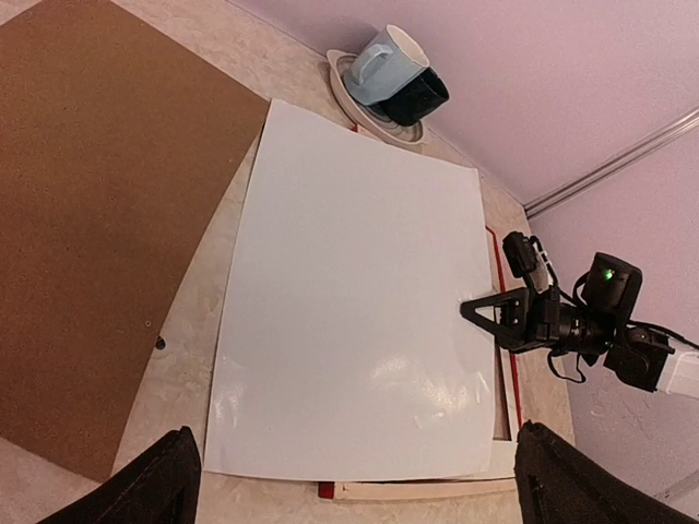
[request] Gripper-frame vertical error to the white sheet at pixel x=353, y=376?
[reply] 15.4 cm down
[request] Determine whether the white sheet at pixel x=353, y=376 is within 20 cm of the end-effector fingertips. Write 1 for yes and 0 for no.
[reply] 0
